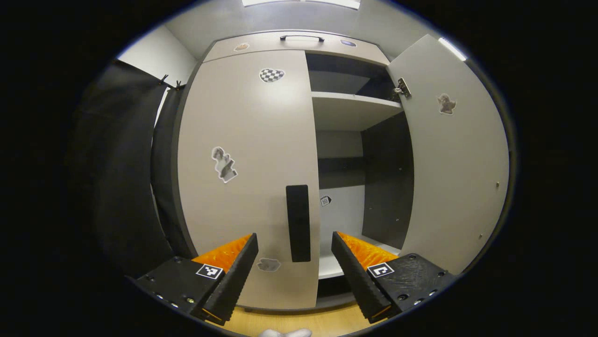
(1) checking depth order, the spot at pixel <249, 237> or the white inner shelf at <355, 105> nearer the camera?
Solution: Of the spot at pixel <249, 237> and the white inner shelf at <355, 105>, the lower depth value goes to the spot at pixel <249, 237>.
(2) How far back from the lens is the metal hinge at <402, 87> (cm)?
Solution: The distance from the camera to the metal hinge at <402, 87> is 24 centimeters.
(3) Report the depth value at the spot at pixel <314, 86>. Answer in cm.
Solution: The distance from the camera to the spot at pixel <314, 86> is 40 centimeters.
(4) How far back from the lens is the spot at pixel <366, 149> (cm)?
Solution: The spot at pixel <366, 149> appears at a camera distance of 48 centimeters.
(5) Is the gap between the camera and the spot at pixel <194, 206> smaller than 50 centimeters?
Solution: Yep
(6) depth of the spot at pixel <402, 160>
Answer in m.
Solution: The range from the camera to the spot at pixel <402, 160> is 0.30 meters.
